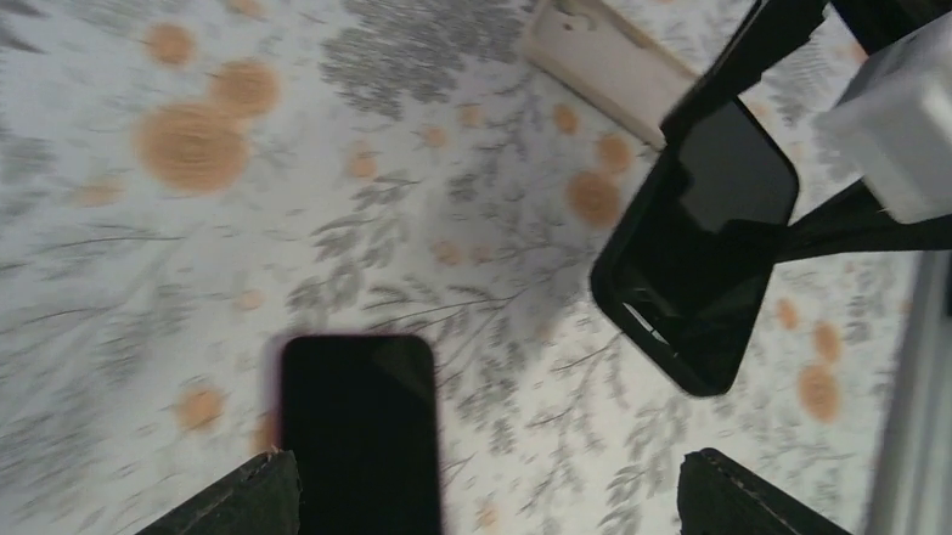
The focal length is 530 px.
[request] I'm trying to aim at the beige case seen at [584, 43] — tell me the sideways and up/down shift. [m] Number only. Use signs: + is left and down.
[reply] -0.07, -0.07
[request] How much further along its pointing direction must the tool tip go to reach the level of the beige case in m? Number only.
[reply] 0.33
